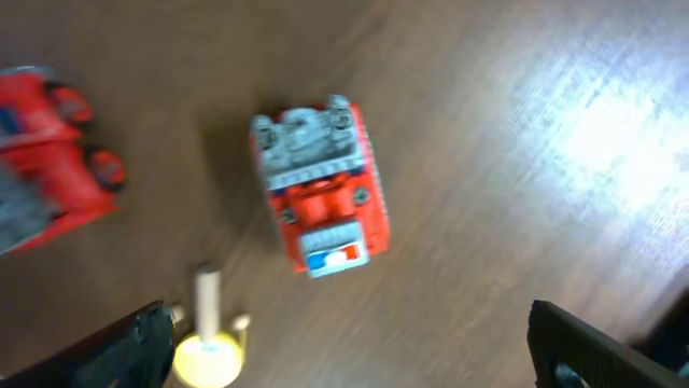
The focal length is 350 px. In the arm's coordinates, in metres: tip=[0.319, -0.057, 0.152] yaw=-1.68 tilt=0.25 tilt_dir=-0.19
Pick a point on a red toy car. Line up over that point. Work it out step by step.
Red toy car: at (75, 171)
Spot straight below the gripper: (338, 235)
Gap right in the picture ≈ -0.151 m
Gap up in the picture ≈ 0.027 m
Picture right, in the arm's axes = (cos(yaw), sin(yaw)) = (cos(-1.68), sin(-1.68)) = (-0.109, -0.994)
Picture up, in the arm's axes = (-sin(yaw), cos(yaw)) = (0.994, -0.109)
Move = gap right * picture right + gap up * picture up = -0.151 * (-0.109, -0.994) + 0.027 * (0.994, -0.109) = (0.043, 0.147) m
New position = tip + move = (0.319, -0.057) + (0.043, 0.147) = (0.362, 0.090) m
Length of the move = sqrt(0.043^2 + 0.147^2) = 0.153 m
Lined up to begin with (within 0.02 m)? 0.153 >= 0.02, so no
